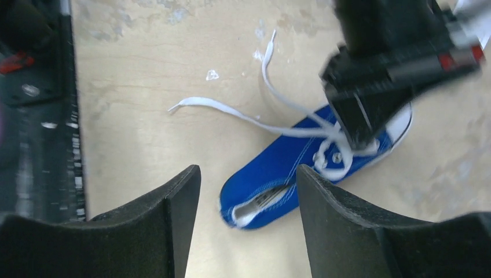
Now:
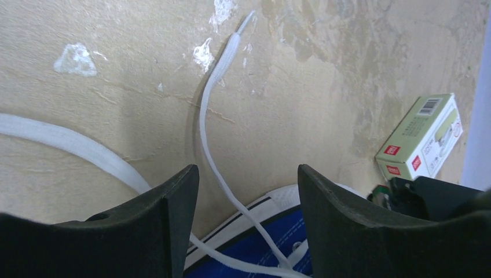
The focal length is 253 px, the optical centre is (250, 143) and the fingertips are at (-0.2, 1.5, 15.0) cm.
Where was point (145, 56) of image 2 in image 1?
[234, 64]
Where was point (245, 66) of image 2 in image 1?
[279, 52]
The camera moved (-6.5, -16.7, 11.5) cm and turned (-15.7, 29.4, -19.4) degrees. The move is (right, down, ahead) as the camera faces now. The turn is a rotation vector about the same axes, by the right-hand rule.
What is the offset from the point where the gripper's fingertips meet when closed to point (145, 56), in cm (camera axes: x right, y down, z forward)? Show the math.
In image 1: (234, 64)
Lens distortion: small
Without the rotation = (234, 64) rotated by (15.7, -29.4, 19.4) degrees = (128, -71)
Disparity in y = -71 - 56 = -127 px
Pixels from centre = -71 - 143 = -214 px
Depth = (focal length * move down - pixels from centre * move ahead) / disparity = (253 * (-16.7) - (-214) * 11.5) / (-127) = (-4225.1 - (-2461)) / (-127) = -1764.1 / (-127) = 13.9 cm
Right of the camera = (x - centre x) * depth / focal length = (145 - 250) * 13.9 / 253 = -5.8 cm
Down from the camera = (y - centre y) * depth / focal length = (56 - 143) * 13.9 / 253 = -4.8 cm
Offset = (right, down, depth) - fingertips = (-5.8, -4.8, 13.9) - (-0.2, 1.5, 15.0) = (-5.6, -6.3, -1.1) cm
Between the fingers? no
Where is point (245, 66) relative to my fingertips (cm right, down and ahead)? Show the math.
In image 1: (279, 52)
Lens distortion: small
Without the rotation = (279, 52) rotated by (15.7, -29.4, 19.4) degrees = (190, -50)
Disparity in y = -50 - 66 = -116 px
Pixels from centre = -50 - 143 = -193 px
Depth = (focal length * move down - pixels from centre * move ahead) / disparity = (253 * (-16.7) - (-193) * 11.5) / (-116) = (-4225.1 - (-2219.5)) / (-116) = -2005.6 / (-116) = 17.3 cm
Right of the camera = (x - centre x) * depth / focal length = (245 - 250) * 17.3 / 253 = -0.3 cm
Down from the camera = (y - centre y) * depth / focal length = (66 - 143) * 17.3 / 253 = -5.3 cm
Offset = (right, down, depth) - fingertips = (-0.3, -5.3, 17.3) - (-0.2, 1.5, 15.0) = (-0.1, -6.8, 2.3) cm
Between the fingers? no
